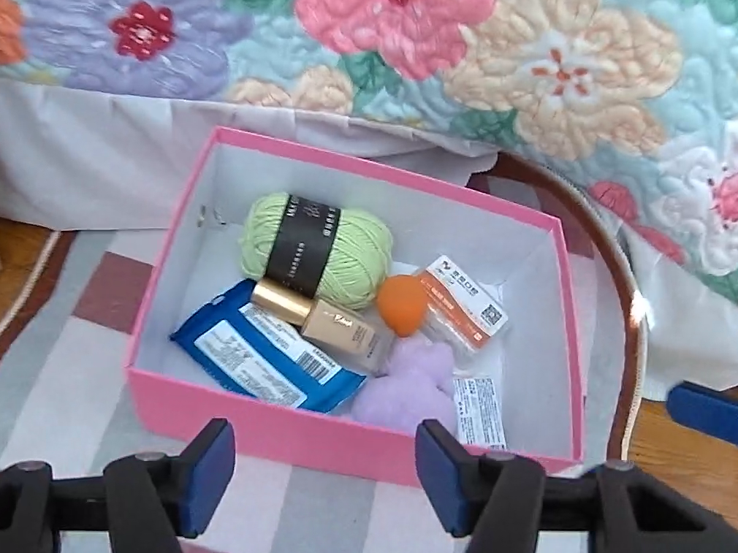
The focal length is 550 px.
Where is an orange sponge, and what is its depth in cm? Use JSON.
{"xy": [406, 302], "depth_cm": 41.9}
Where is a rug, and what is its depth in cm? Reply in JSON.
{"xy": [58, 380], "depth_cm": 37.6}
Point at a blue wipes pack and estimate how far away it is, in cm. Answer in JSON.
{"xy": [256, 358], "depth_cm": 39.8}
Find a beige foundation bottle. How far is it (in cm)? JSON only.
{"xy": [326, 324], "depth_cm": 40.4}
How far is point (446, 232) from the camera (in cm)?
44.6
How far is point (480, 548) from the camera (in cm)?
6.9
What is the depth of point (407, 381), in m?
0.397
